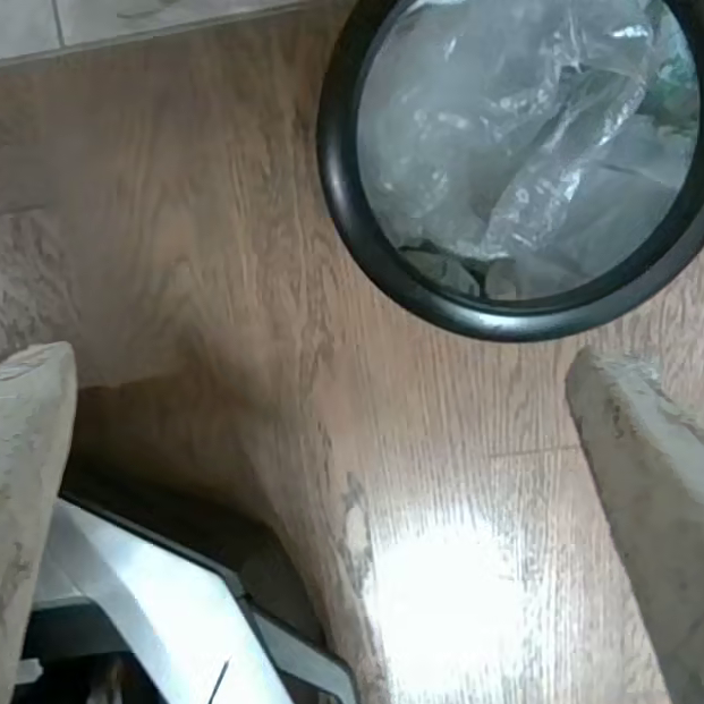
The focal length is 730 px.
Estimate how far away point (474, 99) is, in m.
0.37
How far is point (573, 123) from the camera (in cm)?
35.4
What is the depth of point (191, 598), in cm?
55.1
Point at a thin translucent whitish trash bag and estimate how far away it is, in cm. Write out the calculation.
Location: (531, 94)
Edge pixels: (359, 149), (693, 149)
Size in pixels = 693 - 359 = 334 px
True size ≈ 16.8 cm
Depth = focal length · true size / size in pixels = 730 · 16.8 / 334 = 36.7 cm
